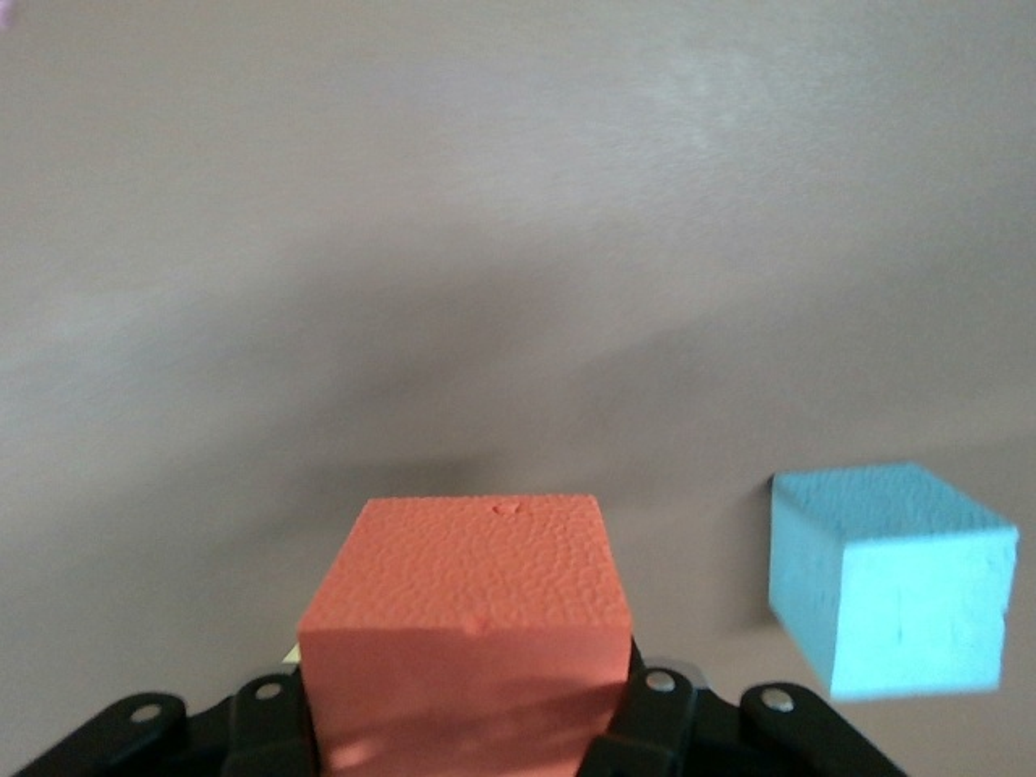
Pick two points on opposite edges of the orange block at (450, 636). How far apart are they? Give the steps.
True span ≈ 5.9 cm
Endpoints: (298, 636), (630, 636)
Span in the image = 630 − 298 = 332 px
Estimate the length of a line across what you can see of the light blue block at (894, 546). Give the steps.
True span ≈ 8.7 cm
Endpoints: (894, 463), (894, 695)
Span in the image = 695 − 463 = 232 px
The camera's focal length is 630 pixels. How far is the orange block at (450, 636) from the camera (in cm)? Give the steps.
Depth = focal length × true span ÷ span in the image = 630 × 5.9 ÷ 332 = 11.2 cm
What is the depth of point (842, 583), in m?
0.207
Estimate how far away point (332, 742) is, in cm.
11.6
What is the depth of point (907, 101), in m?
0.217
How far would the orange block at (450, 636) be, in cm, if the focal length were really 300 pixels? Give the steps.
Depth = focal length × true span ÷ span in the image = 300 × 5.9 ÷ 332 = 5.3 cm
